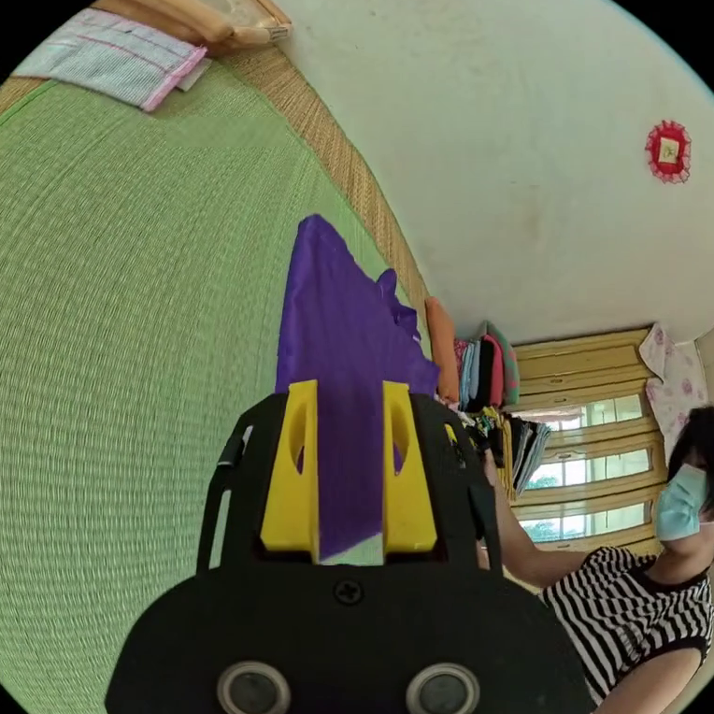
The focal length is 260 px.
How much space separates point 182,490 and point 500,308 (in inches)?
53.79

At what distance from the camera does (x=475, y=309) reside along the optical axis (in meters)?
1.193

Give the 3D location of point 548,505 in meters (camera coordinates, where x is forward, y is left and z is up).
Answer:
(1.099, -1.111, -0.800)

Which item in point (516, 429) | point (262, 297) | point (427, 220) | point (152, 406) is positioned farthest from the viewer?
point (516, 429)

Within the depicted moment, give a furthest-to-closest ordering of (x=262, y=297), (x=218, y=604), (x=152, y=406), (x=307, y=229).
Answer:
(x=307, y=229)
(x=262, y=297)
(x=152, y=406)
(x=218, y=604)

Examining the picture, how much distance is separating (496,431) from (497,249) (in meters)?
0.636

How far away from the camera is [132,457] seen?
96 mm

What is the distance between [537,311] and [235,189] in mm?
1415

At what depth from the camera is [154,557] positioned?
0.084 meters

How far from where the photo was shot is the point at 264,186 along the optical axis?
9.09 inches

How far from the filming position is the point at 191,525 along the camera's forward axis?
112 millimetres

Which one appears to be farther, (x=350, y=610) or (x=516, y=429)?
(x=516, y=429)

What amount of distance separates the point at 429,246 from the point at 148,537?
37.86 inches

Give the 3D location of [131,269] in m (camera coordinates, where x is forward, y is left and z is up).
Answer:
(0.111, 0.126, 0.055)

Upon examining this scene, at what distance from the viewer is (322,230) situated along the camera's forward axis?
29.8cm

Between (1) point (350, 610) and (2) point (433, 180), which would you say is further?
(2) point (433, 180)

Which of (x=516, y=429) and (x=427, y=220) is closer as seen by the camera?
(x=427, y=220)

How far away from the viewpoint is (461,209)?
68.7 centimetres

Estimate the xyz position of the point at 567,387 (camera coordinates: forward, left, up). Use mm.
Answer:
(1246, -1244, -137)

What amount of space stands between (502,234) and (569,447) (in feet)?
4.055

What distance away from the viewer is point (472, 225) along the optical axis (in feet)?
2.426

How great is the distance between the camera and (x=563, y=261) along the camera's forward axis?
0.809m

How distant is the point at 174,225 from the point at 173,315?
65mm
